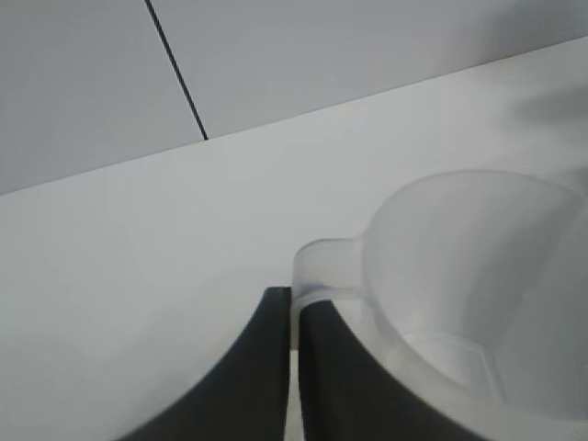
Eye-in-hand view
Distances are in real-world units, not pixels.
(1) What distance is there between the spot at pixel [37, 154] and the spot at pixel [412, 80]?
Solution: The spot at pixel [37, 154] and the spot at pixel [412, 80] are 32.9 centimetres apart.
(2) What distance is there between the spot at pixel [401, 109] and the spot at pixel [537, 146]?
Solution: The spot at pixel [401, 109] and the spot at pixel [537, 146] are 11.3 centimetres apart.
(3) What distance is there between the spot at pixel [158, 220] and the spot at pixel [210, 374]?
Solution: The spot at pixel [158, 220] and the spot at pixel [210, 374] are 28.6 centimetres apart.
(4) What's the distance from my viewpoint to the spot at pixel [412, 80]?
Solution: The scene depth at the spot at pixel [412, 80] is 42.7 centimetres.
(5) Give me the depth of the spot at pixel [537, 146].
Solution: The z-distance from the camera to the spot at pixel [537, 146] is 32.8 centimetres.
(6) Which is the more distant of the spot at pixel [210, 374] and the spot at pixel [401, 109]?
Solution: Out of the spot at pixel [210, 374] and the spot at pixel [401, 109], the one further from the camera is the spot at pixel [401, 109].
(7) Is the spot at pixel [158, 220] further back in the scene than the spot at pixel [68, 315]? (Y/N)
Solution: Y
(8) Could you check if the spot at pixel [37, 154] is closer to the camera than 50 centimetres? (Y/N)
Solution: Y
